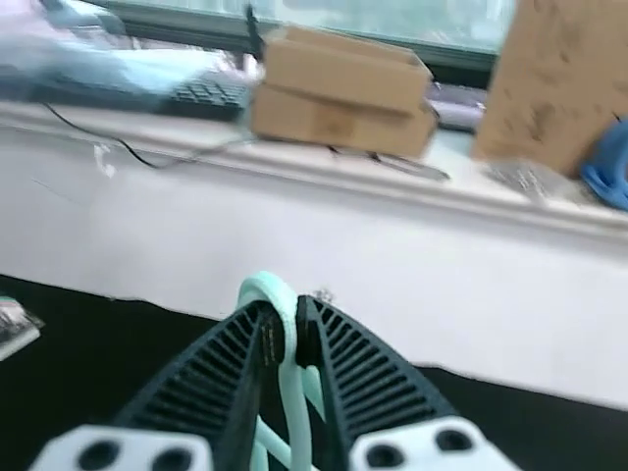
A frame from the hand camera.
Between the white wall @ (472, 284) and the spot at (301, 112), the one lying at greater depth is the white wall @ (472, 284).
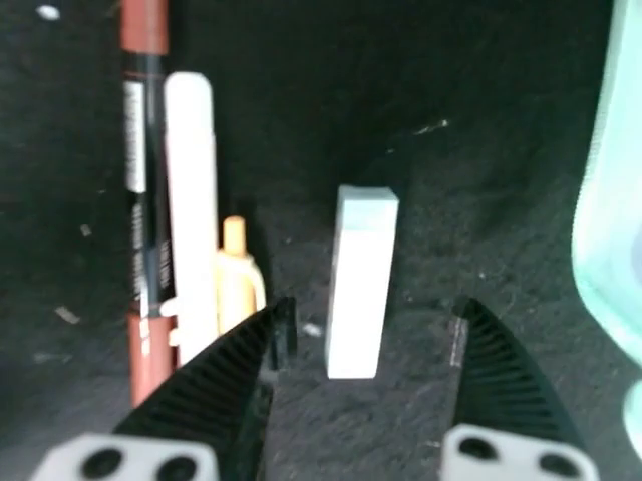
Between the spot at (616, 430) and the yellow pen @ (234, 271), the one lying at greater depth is the spot at (616, 430).
